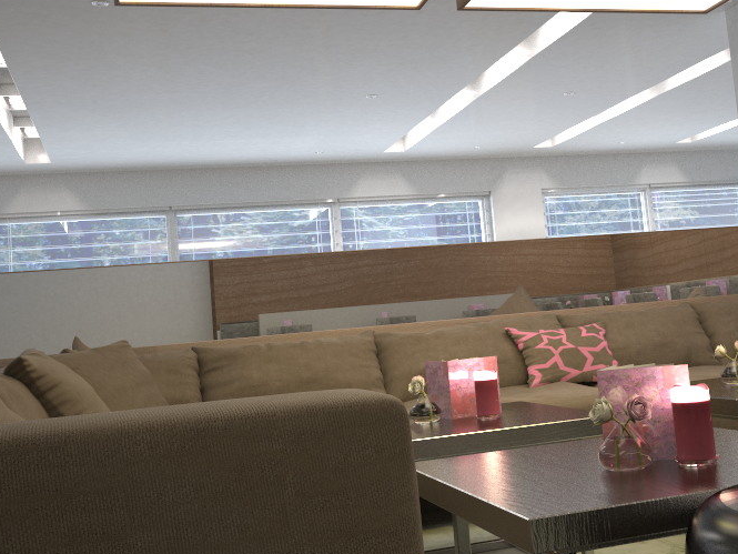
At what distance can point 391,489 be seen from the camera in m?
0.84

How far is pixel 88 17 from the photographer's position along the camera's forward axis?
5426 millimetres

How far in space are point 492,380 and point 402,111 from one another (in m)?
5.97

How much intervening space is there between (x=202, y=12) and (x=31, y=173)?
5192mm

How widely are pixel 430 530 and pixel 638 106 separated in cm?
645

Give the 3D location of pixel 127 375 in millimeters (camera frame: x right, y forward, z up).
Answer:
(-804, 3385, -326)

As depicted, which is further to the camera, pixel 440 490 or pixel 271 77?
pixel 271 77

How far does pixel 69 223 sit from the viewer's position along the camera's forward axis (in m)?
10.3

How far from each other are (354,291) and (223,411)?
3.27 m

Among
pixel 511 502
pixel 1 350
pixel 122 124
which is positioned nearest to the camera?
pixel 511 502

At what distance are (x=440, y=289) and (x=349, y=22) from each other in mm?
2297

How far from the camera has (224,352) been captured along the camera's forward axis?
12.2 feet

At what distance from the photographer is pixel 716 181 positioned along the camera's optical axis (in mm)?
11879

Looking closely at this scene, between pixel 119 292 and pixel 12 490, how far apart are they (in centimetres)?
321

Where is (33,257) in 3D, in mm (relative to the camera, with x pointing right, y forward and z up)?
(-3360, 10185, 213)

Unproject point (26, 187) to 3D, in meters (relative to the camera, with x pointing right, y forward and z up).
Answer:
(-3.41, 10.05, 0.91)

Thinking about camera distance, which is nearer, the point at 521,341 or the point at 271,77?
the point at 521,341

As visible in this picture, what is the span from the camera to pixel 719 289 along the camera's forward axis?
4.49 m

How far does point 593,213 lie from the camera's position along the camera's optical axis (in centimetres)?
1161

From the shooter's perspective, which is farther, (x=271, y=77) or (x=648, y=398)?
(x=271, y=77)

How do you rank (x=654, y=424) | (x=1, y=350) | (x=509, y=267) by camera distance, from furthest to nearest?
(x=509, y=267) → (x=1, y=350) → (x=654, y=424)

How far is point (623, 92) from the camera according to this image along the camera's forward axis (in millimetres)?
8233

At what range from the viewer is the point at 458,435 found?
2.35 metres
